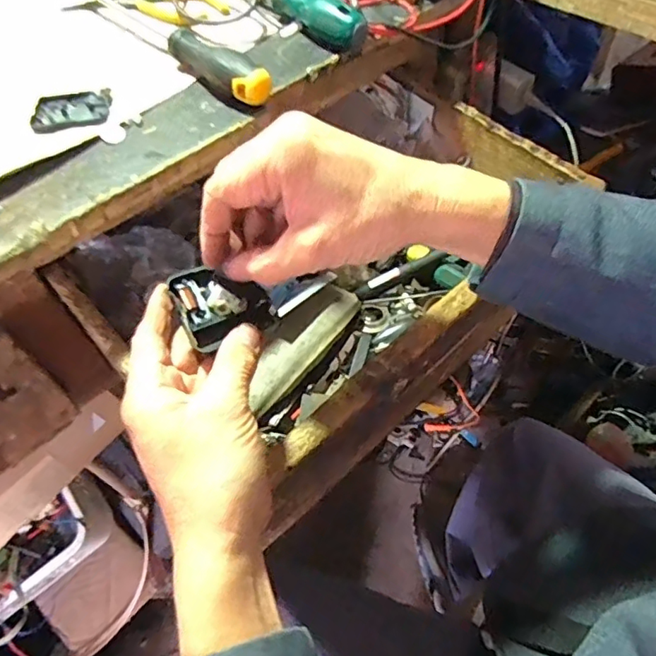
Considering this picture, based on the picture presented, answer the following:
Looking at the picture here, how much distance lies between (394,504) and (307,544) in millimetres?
185

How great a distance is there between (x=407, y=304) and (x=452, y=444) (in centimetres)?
66.6

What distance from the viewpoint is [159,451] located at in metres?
0.273

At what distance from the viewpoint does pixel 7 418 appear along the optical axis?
42.1 cm

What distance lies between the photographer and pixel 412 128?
1.845 feet

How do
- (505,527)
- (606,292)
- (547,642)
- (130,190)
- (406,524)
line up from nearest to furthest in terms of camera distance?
(606,292)
(130,190)
(547,642)
(505,527)
(406,524)

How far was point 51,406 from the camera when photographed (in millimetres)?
451

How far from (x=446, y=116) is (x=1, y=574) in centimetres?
79.0

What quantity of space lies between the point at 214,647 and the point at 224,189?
219mm

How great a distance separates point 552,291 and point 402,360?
0.106 m

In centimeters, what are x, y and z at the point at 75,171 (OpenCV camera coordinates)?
(-16.5, -10.3, 35.5)

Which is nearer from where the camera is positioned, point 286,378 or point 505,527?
point 286,378

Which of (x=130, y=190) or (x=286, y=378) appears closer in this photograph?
(x=130, y=190)

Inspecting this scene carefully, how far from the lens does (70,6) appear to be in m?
0.470

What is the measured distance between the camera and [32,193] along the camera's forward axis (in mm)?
343

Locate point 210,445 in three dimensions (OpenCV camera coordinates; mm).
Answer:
(-59, 59, 271)

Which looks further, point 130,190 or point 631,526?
point 631,526

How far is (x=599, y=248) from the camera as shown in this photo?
0.963 ft

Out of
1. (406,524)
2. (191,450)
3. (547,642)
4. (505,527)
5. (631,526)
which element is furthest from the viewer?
(406,524)

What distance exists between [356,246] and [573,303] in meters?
0.133

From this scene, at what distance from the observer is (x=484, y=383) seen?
40.66 inches

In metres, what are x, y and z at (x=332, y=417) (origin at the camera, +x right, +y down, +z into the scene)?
(0.003, 0.058, 0.348)

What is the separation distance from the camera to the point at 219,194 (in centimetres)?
28.6
